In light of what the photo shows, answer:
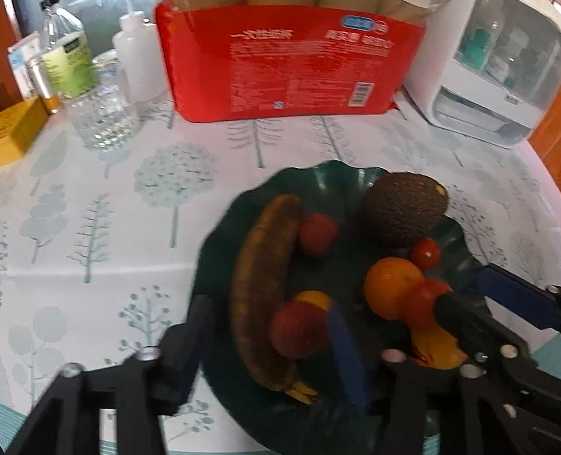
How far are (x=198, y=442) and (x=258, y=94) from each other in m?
0.318

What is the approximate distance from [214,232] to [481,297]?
231 millimetres

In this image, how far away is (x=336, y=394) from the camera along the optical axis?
0.528ft

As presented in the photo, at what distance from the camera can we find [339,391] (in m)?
0.162

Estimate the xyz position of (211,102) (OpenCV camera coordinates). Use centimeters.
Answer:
(-7.3, -13.4, 26.5)

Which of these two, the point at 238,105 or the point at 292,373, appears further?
the point at 238,105

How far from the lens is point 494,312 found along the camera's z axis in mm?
203

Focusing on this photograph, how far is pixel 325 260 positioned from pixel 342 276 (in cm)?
1.9

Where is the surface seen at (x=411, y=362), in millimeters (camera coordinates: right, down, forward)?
(43, 43, 73)

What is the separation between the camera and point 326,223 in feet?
0.648

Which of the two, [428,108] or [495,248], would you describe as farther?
[428,108]

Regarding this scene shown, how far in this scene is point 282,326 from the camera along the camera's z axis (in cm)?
14.1

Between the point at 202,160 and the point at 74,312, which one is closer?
the point at 74,312

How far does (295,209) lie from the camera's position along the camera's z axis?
20.4 centimetres

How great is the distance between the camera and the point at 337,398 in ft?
0.522

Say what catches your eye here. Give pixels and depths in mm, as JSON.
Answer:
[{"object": "dark red fruit", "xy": [297, 329], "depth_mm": 139}, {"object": "brown banana", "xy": [265, 271], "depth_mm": 170}, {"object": "dark green plate", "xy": [223, 226], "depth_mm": 200}]

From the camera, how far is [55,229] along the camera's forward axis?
0.208 metres

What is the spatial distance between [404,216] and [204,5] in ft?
0.747
